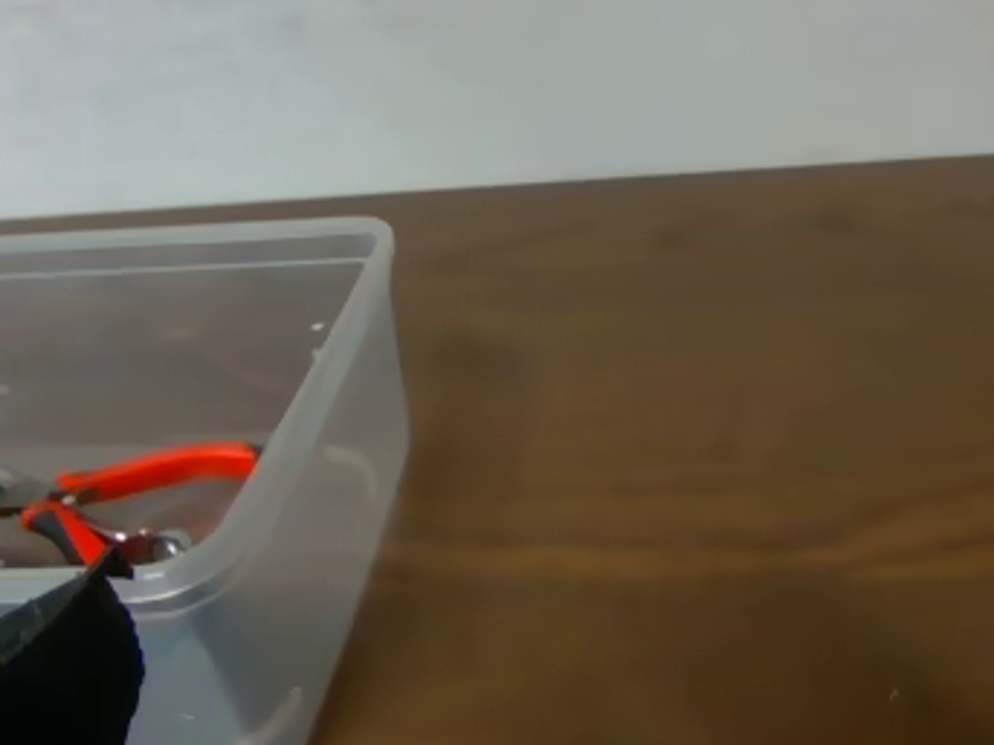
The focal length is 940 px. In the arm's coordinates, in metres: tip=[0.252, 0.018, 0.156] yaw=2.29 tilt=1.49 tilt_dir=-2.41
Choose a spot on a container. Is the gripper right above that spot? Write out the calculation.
Container: at (59, 352)
Where the gripper would land: below the picture
Gap right in the picture ≈ -0.235 m
Gap up in the picture ≈ 0.266 m
Picture right, in the arm's axes = (cos(yaw), sin(yaw)) = (cos(2.29), sin(2.29)) = (-0.659, 0.752)
Picture up, in the arm's axes = (-sin(yaw), cos(yaw)) = (-0.752, -0.659)
Move = gap right × picture right + gap up × picture up = -0.235 × (-0.659, 0.752) + 0.266 × (-0.752, -0.659) = (-0.045, -0.352) m
Target = tip + move = (0.252, 0.018) + (-0.045, -0.352) = (0.207, -0.334) m
Distance to move = √((-0.045)² + (-0.352)²) = 0.355 m
Lined up (within 0.02 m)? 0.355 ≥ 0.02, so no
